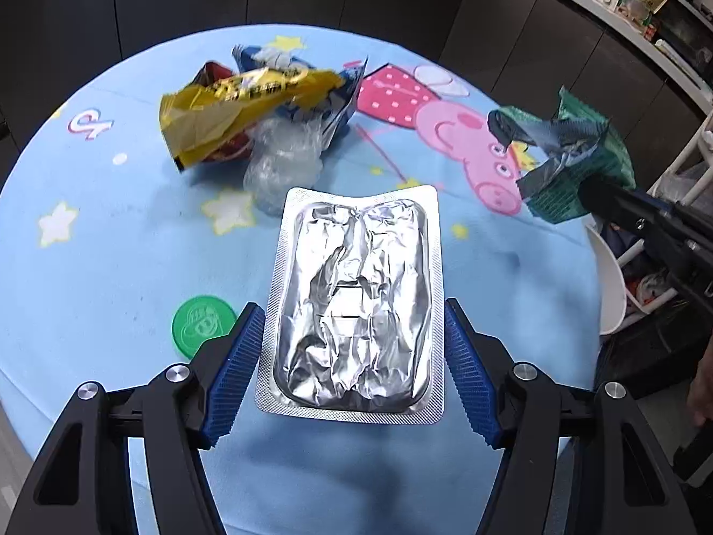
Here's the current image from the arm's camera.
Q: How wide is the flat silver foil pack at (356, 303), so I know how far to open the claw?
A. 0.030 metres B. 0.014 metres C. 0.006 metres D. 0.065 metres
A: D
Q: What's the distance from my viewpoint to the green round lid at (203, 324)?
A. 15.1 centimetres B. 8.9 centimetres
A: A
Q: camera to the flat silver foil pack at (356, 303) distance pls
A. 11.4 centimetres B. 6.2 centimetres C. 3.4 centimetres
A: A
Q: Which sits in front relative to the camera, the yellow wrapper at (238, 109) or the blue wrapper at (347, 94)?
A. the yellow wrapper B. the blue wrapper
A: A
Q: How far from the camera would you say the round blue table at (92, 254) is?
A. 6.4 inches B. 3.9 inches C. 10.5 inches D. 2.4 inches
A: A
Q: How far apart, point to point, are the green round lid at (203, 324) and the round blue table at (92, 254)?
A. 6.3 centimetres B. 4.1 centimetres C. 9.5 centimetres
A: C
